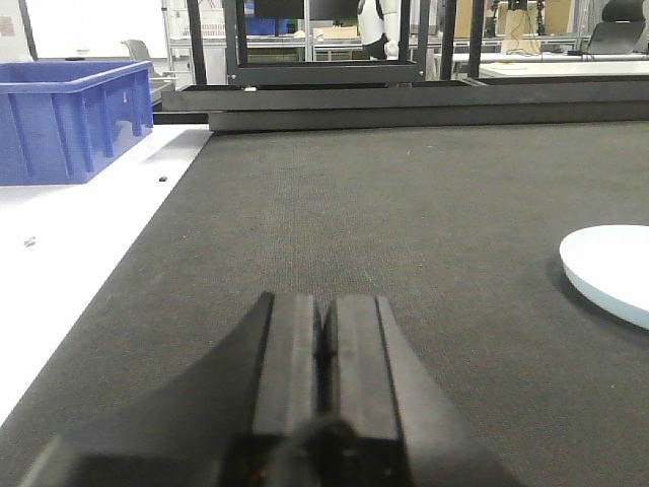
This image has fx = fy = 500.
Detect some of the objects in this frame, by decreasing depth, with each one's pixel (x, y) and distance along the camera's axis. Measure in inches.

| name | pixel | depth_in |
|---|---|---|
| blue plastic bin | [61, 122] | 31.5 |
| white plate | [609, 265] | 17.3 |

